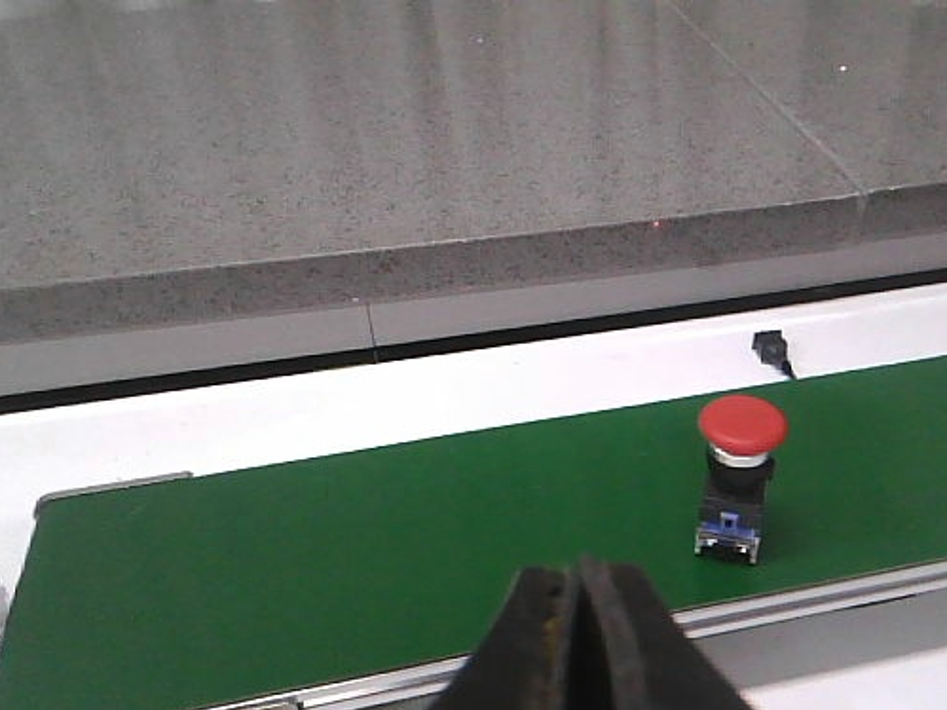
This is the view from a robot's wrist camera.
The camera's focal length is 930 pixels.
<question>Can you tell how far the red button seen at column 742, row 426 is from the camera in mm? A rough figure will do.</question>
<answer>413</answer>
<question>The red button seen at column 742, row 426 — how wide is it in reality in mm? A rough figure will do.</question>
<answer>39</answer>
